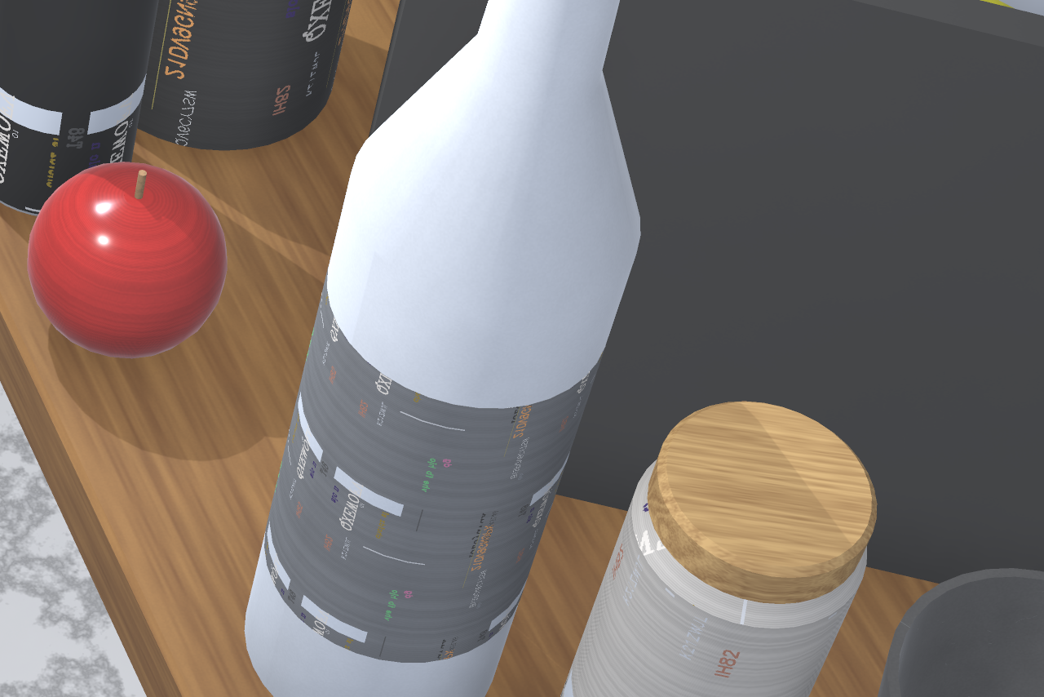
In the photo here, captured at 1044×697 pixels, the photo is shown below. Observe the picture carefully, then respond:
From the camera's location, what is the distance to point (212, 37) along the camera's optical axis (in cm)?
105.2

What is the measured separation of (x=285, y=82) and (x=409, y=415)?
25.7 centimetres

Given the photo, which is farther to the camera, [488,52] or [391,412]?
[391,412]

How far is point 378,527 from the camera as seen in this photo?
88.1 centimetres

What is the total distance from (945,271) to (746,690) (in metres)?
0.147

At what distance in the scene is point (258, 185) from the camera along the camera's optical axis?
1.091 m

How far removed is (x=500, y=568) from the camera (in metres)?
0.903

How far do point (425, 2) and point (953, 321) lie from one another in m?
0.185

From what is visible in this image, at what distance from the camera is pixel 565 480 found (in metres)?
1.022

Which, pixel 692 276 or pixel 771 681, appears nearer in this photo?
pixel 771 681

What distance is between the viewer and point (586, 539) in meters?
1.018

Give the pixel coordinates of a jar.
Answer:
[731, 561]

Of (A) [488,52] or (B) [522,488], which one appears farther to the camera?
(B) [522,488]

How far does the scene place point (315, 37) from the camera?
1070 millimetres

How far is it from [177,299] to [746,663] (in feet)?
0.771

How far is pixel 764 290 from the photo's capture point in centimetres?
95.3

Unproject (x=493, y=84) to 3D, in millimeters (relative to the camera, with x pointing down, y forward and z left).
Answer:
(-64, 794, 7)

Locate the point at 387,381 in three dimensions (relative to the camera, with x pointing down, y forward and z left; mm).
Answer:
(8, 843, 34)
